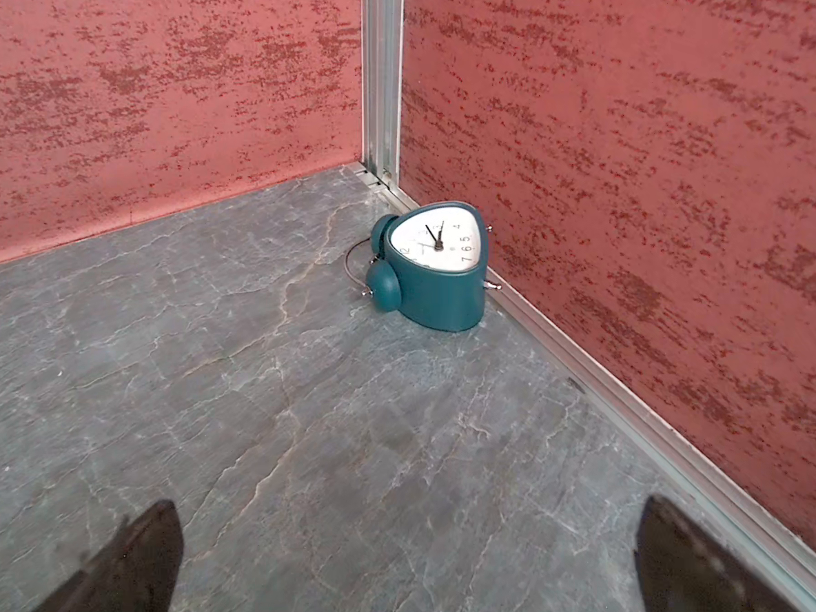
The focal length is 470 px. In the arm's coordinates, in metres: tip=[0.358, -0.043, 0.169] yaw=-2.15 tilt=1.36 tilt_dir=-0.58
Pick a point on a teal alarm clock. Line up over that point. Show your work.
Teal alarm clock: at (436, 270)
Going straight down, the gripper lands: below the picture
Offset right in the picture ≈ 0.028 m
Offset up in the picture ≈ 0.200 m
Picture right, in the arm's axes = (cos(yaw), sin(yaw)) = (cos(-2.15), sin(-2.15)) = (-0.547, -0.837)
Picture up, in the arm's axes = (-sin(yaw), cos(yaw)) = (0.837, -0.547)
Move = offset right * picture right + offset up * picture up = 0.028 * (-0.547, -0.837) + 0.200 * (0.837, -0.547) = (0.152, -0.133) m
Goal = tip + move = (0.358, -0.043) + (0.152, -0.133) = (0.510, -0.176) m
Length of the move = sqrt(0.152^2 + (-0.133)^2) = 0.202 m
Lined up to begin with (within 0.02 m)? 0.202 >= 0.02, so no
